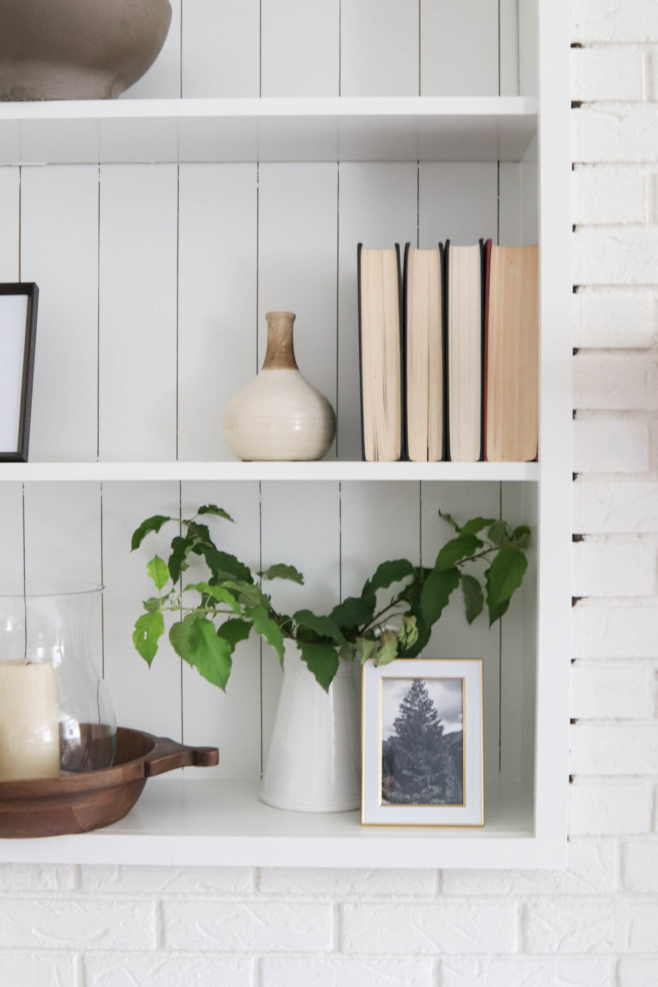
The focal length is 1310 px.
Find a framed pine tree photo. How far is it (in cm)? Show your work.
Location: (422, 743)
Endpoints: (420, 824), (426, 658)
Span in pixels = sqrt((426 - 420)**2 + (824 - 658)**2) = 166 px
True span ~ 17.8 cm
Depth = focal length * true span / span in pixels = 1310 * 17.8 / 166 = 140.5 cm
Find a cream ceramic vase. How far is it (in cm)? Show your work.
Location: (314, 741)
Endpoints: (294, 642), (312, 810)
Span in pixels = sqrt((312 - 294)**2 + (810 - 642)**2) = 169 px
True span ~ 18.7 cm
Depth = focal length * true span / span in pixels = 1310 * 18.7 / 169 = 145.0 cm
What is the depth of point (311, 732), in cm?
144.1
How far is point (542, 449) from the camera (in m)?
1.353
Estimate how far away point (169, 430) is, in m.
1.548
